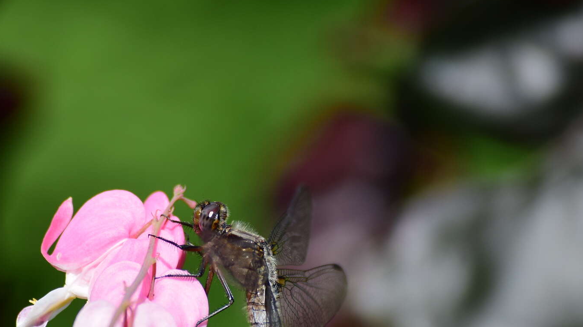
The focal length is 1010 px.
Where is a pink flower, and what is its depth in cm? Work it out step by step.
Location: (97, 246)
Edges: (16, 318), (166, 197)
Size in pixels = sqrt((166 - 16)**2 + (318 - 197)**2) = 193 px
Physical size ~ 3.0 cm
Distance from the camera = focal length * physical size / size in pixels = 1010 * 3.0 / 193 = 15.7 cm
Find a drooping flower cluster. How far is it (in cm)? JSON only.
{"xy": [104, 285], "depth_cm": 15.0}
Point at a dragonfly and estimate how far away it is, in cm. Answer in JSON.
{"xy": [268, 285], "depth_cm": 17.4}
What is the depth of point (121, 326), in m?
0.145
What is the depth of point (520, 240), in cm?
23.4
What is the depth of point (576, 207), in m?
0.230
